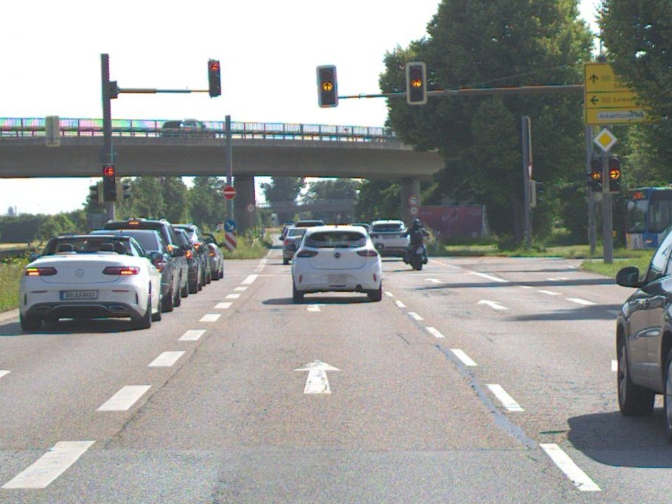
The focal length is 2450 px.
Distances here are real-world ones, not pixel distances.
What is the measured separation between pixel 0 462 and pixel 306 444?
2.28 meters

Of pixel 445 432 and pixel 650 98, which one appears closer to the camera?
pixel 445 432

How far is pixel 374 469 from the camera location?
1540cm

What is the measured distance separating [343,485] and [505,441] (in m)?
3.27

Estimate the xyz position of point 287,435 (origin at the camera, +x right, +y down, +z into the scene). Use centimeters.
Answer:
(-35, 132, 1779)

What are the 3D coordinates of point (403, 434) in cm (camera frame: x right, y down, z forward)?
(49, 133, 1787)

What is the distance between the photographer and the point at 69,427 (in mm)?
18330

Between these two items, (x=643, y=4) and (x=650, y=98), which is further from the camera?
(x=650, y=98)

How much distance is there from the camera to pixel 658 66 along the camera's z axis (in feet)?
210

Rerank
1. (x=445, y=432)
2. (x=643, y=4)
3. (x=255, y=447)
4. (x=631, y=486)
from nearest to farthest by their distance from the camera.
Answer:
(x=631, y=486)
(x=255, y=447)
(x=445, y=432)
(x=643, y=4)

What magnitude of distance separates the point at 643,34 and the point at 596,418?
4567 centimetres

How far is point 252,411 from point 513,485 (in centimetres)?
592

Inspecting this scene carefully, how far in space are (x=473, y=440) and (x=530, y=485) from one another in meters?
3.13

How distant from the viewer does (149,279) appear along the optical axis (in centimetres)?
3459

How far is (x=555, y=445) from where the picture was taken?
17.2m

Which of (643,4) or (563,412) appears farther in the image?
(643,4)

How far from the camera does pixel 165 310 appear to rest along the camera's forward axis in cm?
3492

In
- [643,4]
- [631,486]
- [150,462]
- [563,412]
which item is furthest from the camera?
[643,4]

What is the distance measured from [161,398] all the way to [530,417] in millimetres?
3701

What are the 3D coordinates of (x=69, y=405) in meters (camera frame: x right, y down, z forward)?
(-2.25, 1.29, 20.75)

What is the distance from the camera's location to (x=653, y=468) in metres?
15.5

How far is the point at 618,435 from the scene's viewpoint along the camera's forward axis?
705 inches

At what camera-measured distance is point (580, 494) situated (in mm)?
13923
